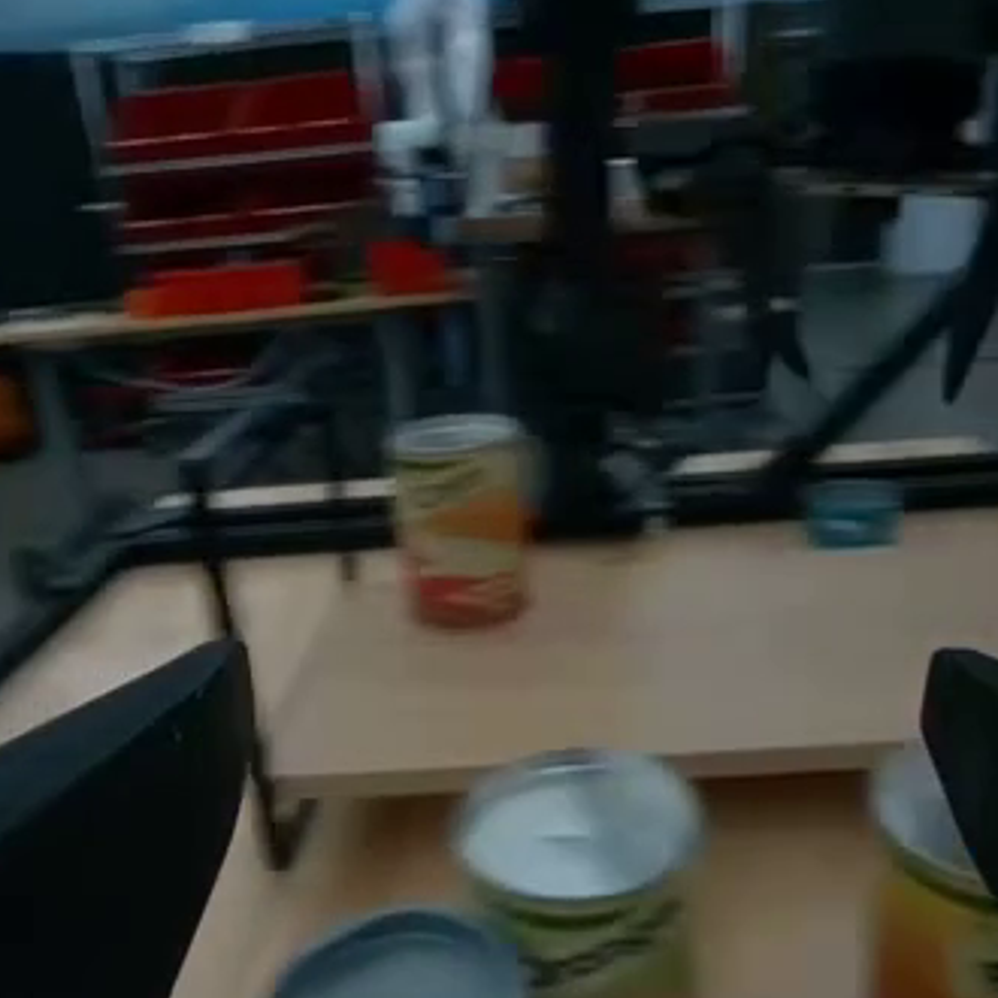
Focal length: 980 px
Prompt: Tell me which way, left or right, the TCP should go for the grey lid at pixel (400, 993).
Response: left

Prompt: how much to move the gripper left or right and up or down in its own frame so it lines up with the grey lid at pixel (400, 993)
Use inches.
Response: 2 in to the left and 5 in down

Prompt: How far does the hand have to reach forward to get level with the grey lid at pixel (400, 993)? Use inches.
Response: 4 in

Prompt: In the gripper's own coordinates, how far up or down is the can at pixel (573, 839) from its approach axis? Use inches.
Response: 5 in down

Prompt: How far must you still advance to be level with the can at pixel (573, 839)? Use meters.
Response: 0.13 m

